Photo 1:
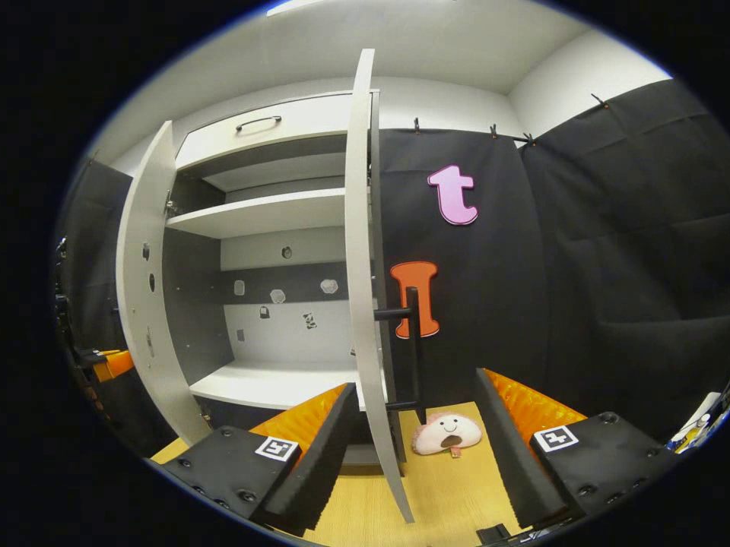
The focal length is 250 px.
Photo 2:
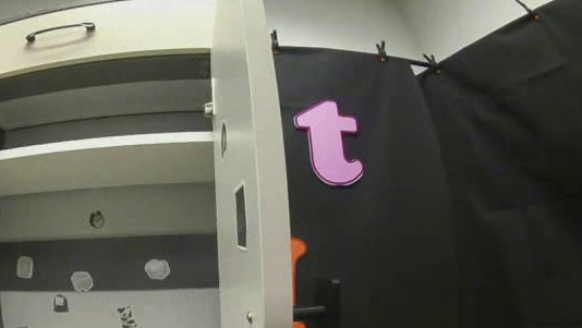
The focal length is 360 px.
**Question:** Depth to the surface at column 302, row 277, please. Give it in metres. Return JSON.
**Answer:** {"result_m": 0.276}

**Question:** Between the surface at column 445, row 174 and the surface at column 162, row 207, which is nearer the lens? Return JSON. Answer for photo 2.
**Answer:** {"result": "surface at column 162, row 207"}

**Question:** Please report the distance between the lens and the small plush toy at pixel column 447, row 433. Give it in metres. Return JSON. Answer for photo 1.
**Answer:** {"result_m": 0.172}

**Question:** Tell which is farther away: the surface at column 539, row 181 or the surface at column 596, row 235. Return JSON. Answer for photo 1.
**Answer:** {"result": "surface at column 539, row 181"}

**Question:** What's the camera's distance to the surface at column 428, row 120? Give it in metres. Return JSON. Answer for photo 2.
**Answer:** {"result_m": 0.356}

